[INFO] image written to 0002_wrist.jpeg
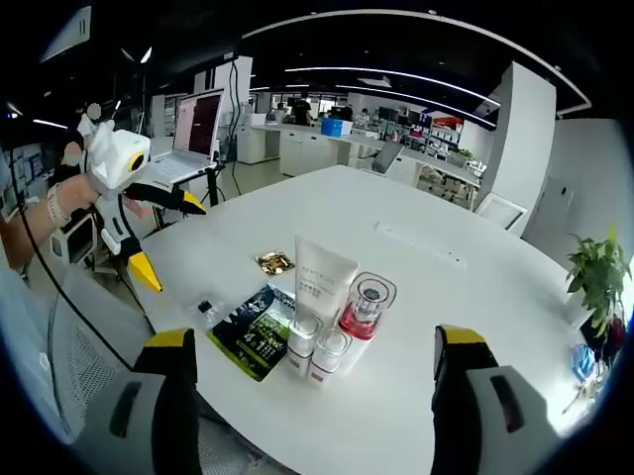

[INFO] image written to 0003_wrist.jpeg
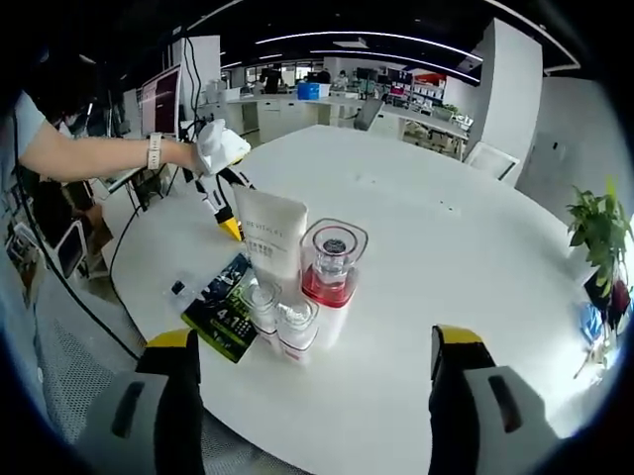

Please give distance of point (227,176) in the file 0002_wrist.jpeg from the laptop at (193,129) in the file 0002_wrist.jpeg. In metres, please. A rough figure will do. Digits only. 2.7
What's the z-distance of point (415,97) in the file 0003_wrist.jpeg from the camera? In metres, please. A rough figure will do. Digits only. 3.8
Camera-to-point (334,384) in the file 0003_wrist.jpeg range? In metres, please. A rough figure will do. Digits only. 0.2
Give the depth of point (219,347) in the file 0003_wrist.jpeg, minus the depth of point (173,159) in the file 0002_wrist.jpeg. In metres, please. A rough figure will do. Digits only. -0.4
